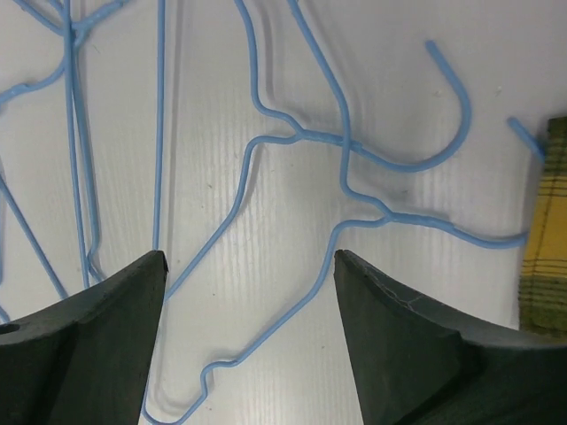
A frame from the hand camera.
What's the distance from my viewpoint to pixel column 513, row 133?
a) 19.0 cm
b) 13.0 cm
a)

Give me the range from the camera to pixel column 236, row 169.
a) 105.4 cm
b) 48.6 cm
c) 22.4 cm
c)

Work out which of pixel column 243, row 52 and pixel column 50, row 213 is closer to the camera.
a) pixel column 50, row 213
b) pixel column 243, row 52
b)

